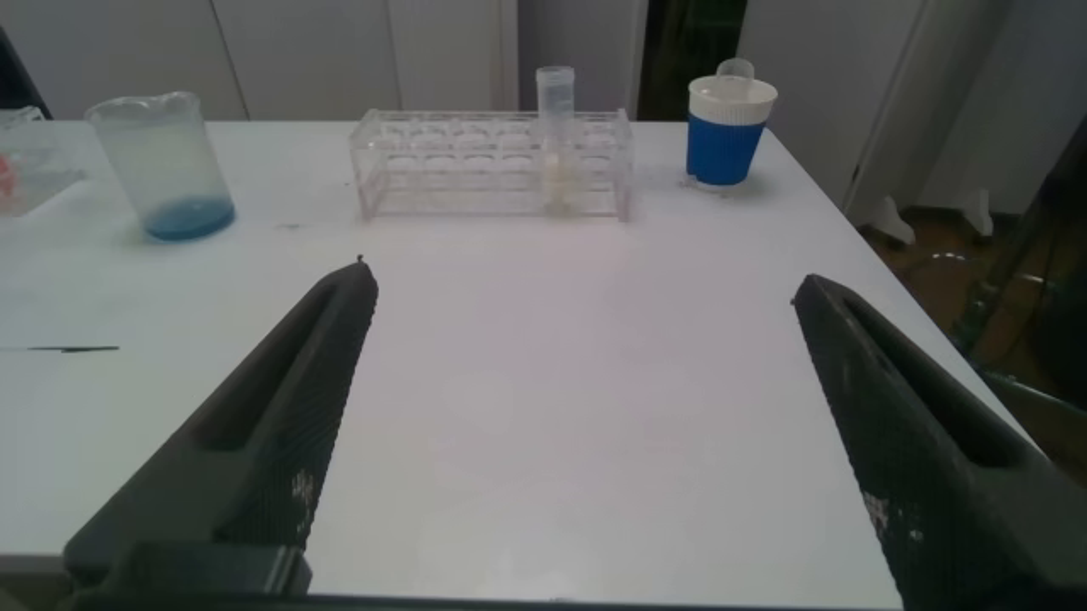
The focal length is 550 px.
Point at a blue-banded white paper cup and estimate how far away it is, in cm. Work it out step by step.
Location: (734, 99)
Edges: (699, 181), (743, 62)
Size in pixels = √((743 − 699)² + (181 − 62)²) = 127 px
Physical size ≈ 11.3 cm
Distance from the camera = focal length × physical size / size in pixels = 550 × 11.3 / 127 = 48.9 cm
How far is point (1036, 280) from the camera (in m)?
1.468
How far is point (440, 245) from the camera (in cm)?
46.0
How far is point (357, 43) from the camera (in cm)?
130.1
